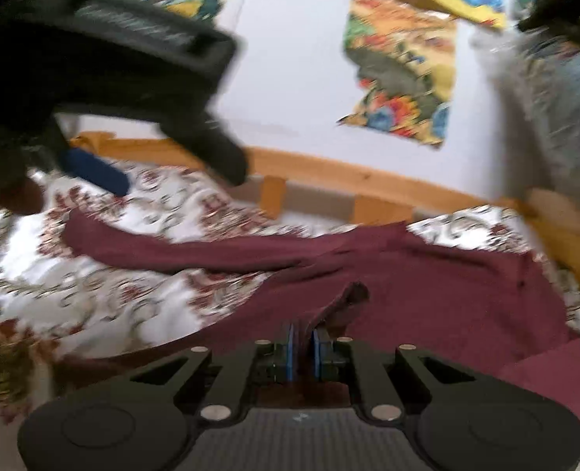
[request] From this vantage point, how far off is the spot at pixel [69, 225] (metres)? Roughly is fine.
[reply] 0.38 metres
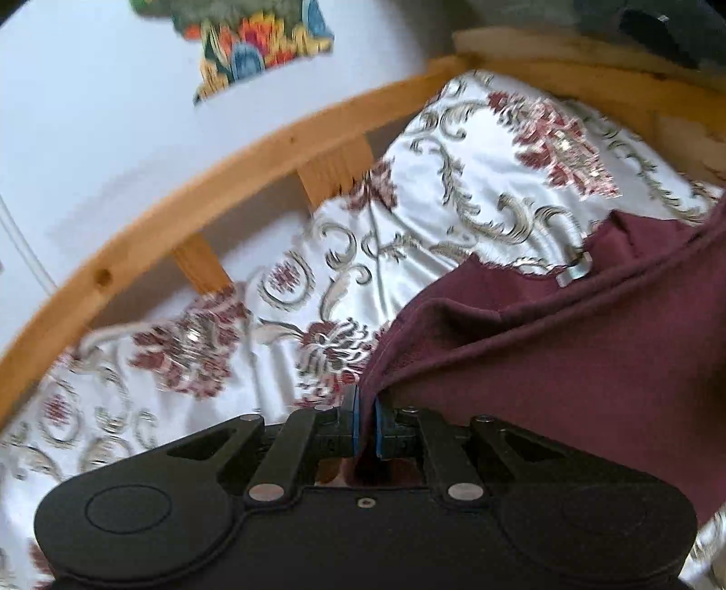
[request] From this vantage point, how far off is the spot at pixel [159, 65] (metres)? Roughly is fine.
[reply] 0.30 metres
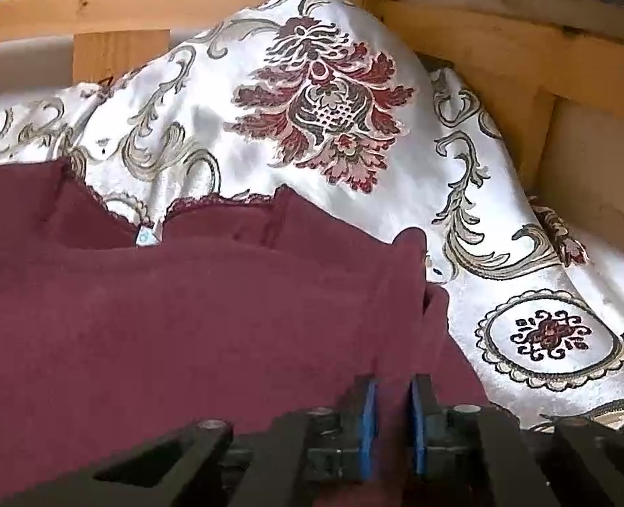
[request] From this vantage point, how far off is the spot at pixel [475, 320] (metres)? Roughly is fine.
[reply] 0.25 metres
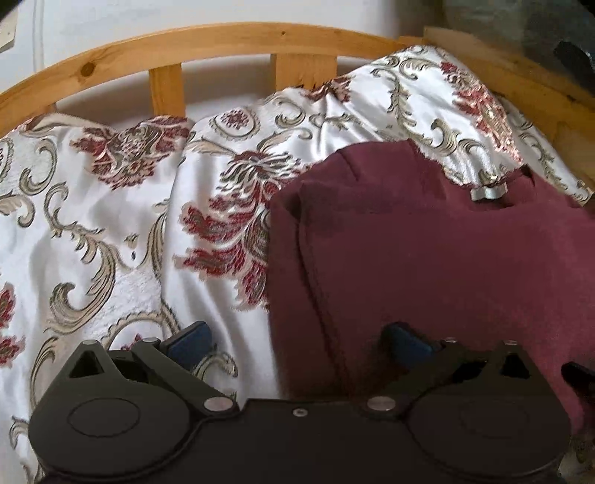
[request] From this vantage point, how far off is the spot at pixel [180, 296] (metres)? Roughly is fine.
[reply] 0.17 metres
